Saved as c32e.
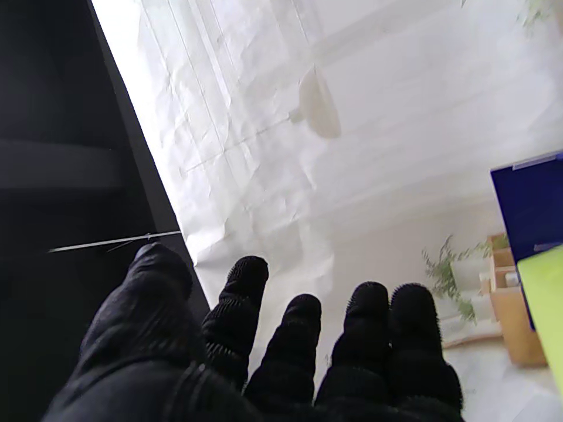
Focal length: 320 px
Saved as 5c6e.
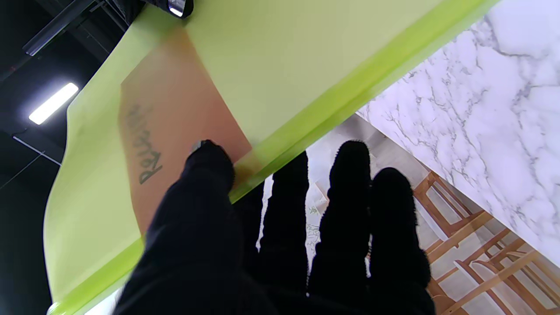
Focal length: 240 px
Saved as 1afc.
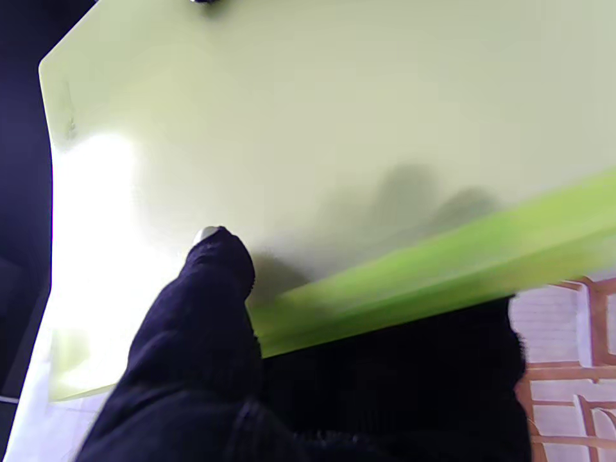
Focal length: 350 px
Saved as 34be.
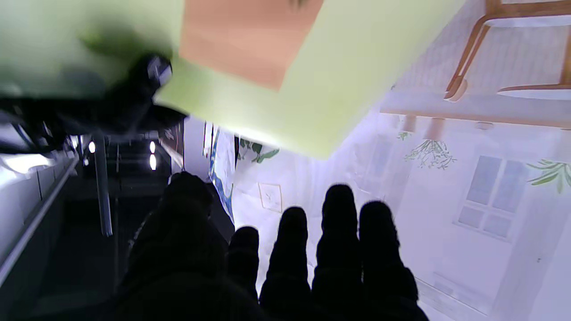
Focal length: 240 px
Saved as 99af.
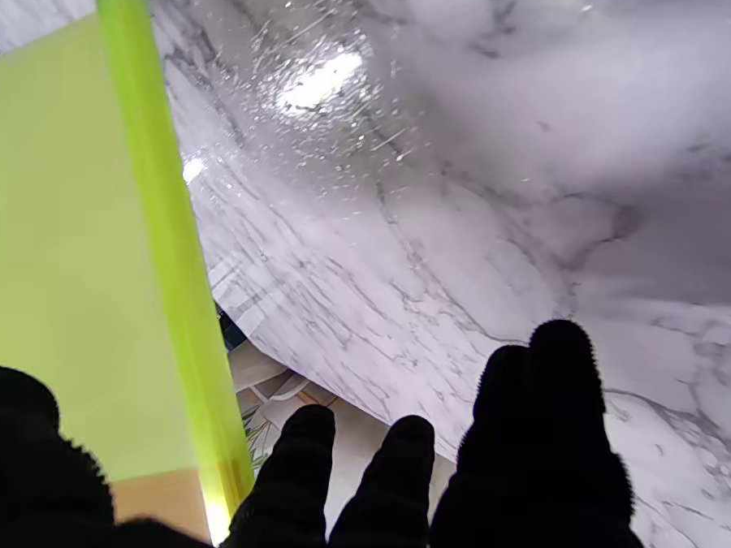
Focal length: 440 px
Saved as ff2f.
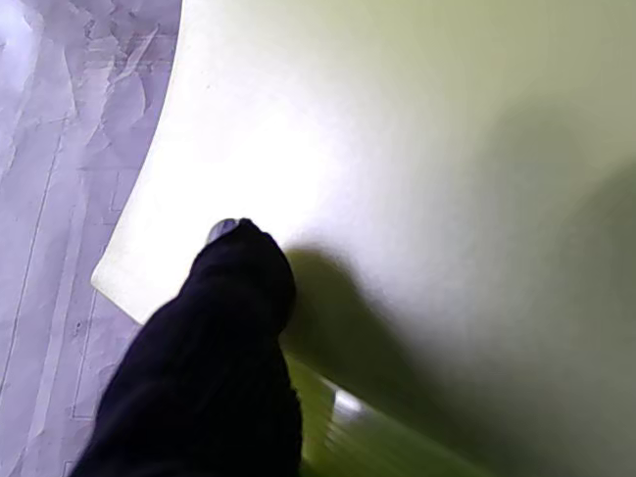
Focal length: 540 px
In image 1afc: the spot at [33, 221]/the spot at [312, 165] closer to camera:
the spot at [312, 165]
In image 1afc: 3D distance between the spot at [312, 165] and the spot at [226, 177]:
0.05 m
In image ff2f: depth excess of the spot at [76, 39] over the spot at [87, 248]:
0.14 m
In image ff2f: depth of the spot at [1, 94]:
0.83 m
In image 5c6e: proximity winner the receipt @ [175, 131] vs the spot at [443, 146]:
the receipt @ [175, 131]
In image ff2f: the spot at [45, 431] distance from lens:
0.63 m
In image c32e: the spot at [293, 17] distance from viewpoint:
0.64 m
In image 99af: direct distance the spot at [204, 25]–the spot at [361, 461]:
0.61 m
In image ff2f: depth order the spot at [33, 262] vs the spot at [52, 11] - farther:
the spot at [52, 11]
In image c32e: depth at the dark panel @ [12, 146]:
1.84 m
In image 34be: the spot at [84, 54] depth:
0.17 m
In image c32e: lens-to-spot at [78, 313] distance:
2.17 m
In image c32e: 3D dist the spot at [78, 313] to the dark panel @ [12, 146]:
1.17 m
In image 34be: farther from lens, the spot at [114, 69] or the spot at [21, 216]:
the spot at [21, 216]
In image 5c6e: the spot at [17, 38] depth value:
2.83 m
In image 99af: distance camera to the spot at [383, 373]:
0.46 m
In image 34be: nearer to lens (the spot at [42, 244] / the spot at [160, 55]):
the spot at [160, 55]
